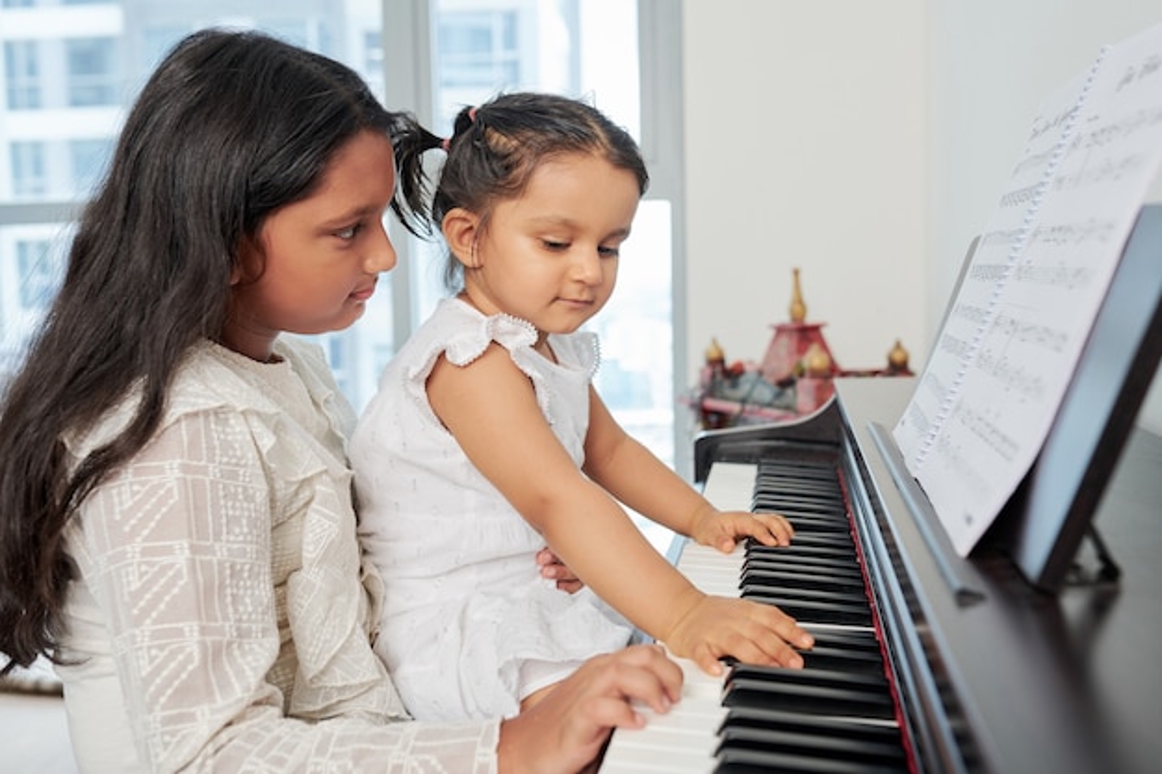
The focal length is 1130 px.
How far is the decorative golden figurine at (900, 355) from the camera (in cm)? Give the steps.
Opposite edges: (898, 339), (898, 374)
True size ~ 9.1 cm
Apparent size = 374 - 339 = 35 px
Depth = focal length * true size / apparent size = 1130 * 9.1 / 35 = 293.8 cm
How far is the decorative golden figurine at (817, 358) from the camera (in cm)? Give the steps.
Opposite edges: (816, 343), (816, 378)
True size ~ 8.6 cm
Apparent size = 378 - 343 = 35 px
Depth = focal length * true size / apparent size = 1130 * 8.6 / 35 = 277.7 cm
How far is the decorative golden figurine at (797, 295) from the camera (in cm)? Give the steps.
Opposite edges: (797, 267), (797, 324)
True size ~ 15.8 cm
Apparent size = 324 - 267 = 57 px
Depth = focal length * true size / apparent size = 1130 * 15.8 / 57 = 313.2 cm
